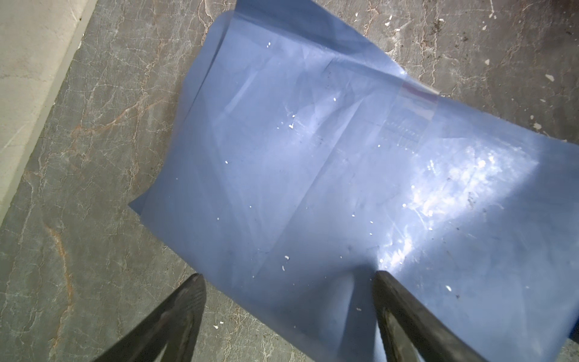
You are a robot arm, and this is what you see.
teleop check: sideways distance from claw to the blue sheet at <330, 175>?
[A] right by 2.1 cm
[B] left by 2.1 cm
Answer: A
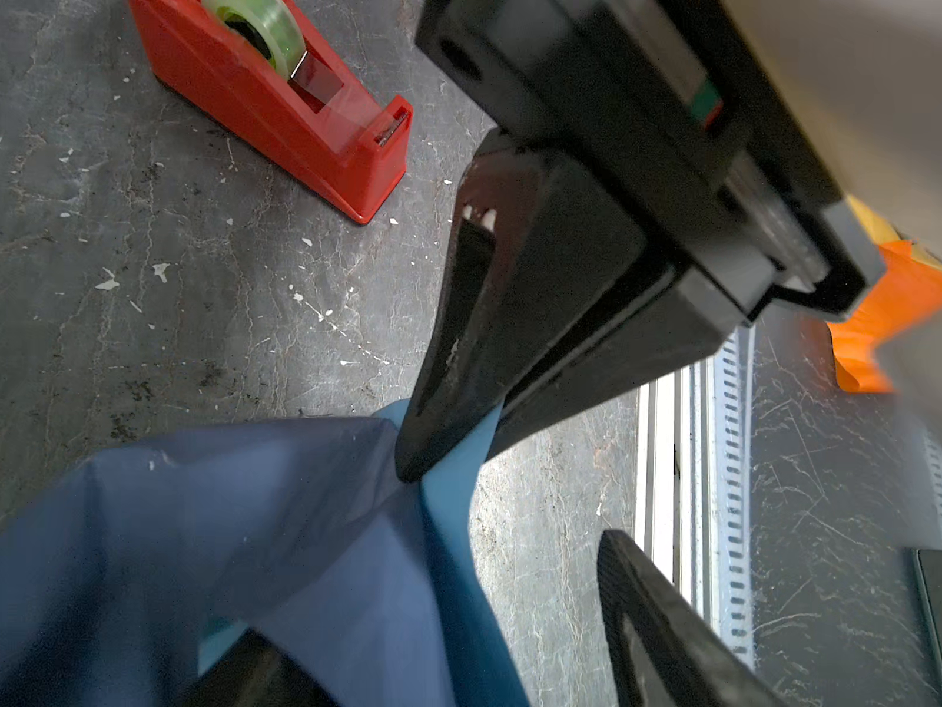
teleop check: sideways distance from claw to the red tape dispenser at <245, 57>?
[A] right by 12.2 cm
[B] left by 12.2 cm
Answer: B
